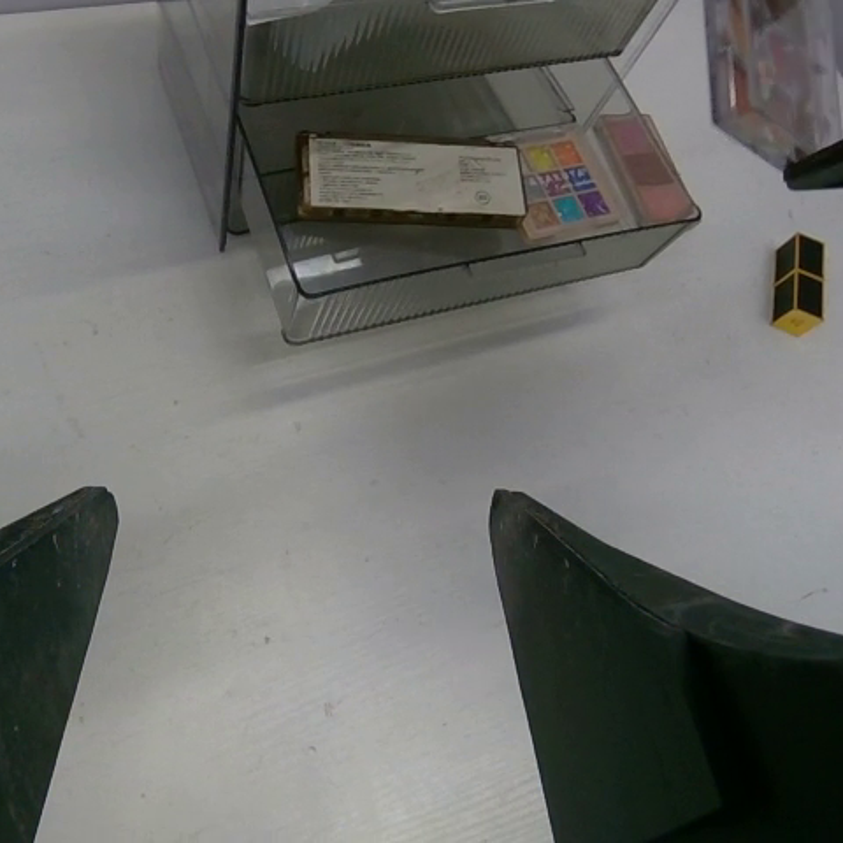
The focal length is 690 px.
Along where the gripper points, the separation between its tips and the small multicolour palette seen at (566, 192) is 29.6 cm.
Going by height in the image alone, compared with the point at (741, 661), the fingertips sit higher.
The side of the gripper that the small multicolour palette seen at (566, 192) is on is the right.
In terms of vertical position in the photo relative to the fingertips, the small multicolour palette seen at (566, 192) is further up.
